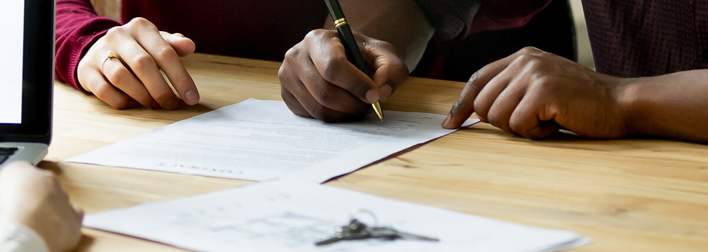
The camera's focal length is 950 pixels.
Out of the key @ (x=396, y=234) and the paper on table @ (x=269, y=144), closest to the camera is the key.
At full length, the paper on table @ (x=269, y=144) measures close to 298 mm.
